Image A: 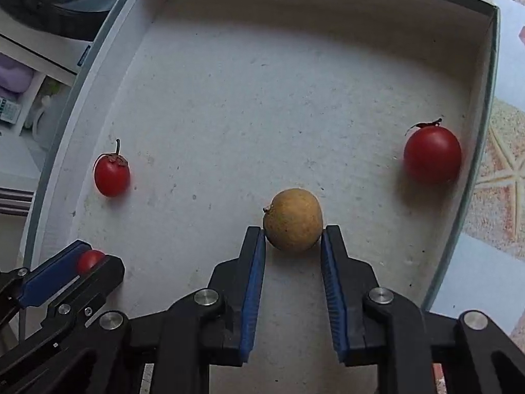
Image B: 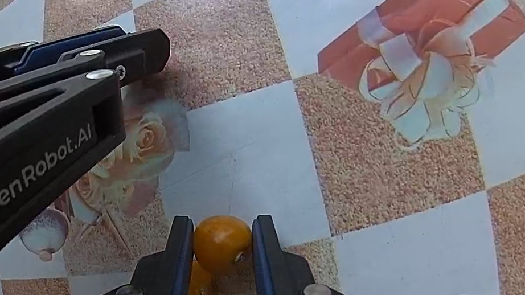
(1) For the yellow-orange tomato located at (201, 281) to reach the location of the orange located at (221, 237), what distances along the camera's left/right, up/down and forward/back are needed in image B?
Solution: Right 0.7 centimetres; up 2.1 centimetres; back 1.1 centimetres.
